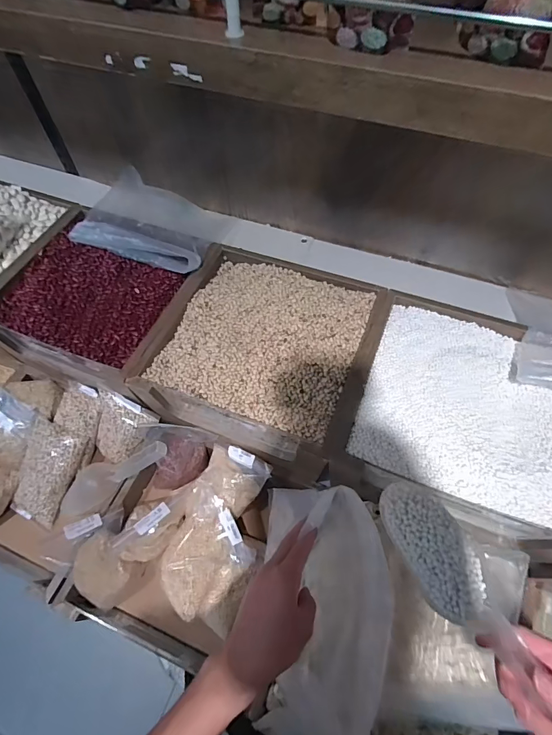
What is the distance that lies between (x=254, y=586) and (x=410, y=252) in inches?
25.67

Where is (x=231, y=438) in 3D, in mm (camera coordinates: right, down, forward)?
(-80, 127, 684)

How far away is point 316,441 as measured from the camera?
56.0 centimetres

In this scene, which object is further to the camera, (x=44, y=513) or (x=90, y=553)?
(x=44, y=513)

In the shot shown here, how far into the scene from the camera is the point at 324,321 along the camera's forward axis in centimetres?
65.3

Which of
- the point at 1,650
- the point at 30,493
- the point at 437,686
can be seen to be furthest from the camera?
the point at 1,650

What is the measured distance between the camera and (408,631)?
52.3cm

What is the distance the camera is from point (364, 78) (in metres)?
0.341

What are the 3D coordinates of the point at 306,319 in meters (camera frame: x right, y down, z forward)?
(0.051, -0.081, 0.651)

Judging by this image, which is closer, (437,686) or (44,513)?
(437,686)

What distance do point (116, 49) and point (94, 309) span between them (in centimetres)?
42.3

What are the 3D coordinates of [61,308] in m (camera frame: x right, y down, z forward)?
(-0.402, -0.111, 0.719)

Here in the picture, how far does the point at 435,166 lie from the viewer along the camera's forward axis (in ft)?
1.982

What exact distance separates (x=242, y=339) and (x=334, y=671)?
46.6cm

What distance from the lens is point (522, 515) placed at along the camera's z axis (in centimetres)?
52.3

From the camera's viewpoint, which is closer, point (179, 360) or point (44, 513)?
point (179, 360)

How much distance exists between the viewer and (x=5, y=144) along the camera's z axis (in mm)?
990

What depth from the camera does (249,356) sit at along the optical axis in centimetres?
62.0

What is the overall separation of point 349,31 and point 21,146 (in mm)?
1005

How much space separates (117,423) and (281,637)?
48.4cm

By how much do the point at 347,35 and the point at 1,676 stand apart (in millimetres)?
2383

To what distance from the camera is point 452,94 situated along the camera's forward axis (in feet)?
1.087

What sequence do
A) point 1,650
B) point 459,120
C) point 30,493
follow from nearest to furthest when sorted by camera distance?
point 459,120 < point 30,493 < point 1,650
